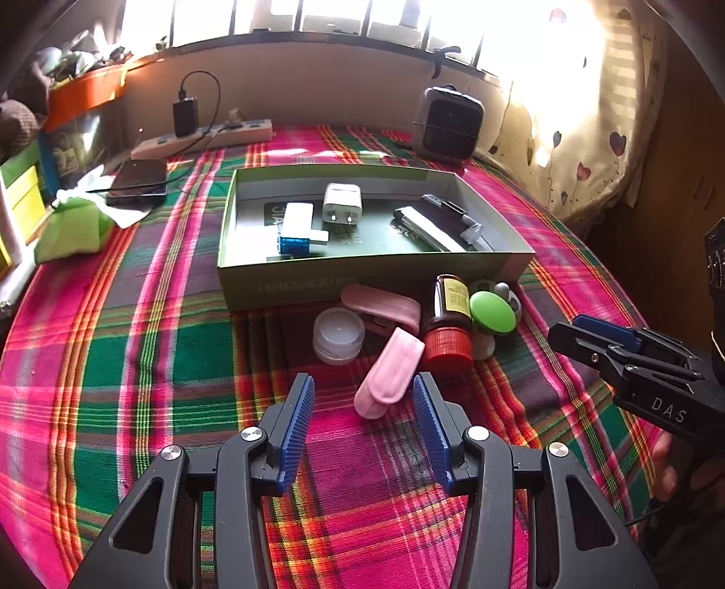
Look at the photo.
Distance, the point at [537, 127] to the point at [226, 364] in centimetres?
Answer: 76.9
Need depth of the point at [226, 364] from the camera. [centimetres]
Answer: 13.9
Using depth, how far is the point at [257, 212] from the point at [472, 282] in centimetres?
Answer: 19.7
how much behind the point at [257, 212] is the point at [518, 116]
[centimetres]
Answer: 26.9
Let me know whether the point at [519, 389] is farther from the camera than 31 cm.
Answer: no
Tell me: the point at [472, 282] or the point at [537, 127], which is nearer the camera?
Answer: point at [472, 282]
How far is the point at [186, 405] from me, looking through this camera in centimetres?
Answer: 11.9
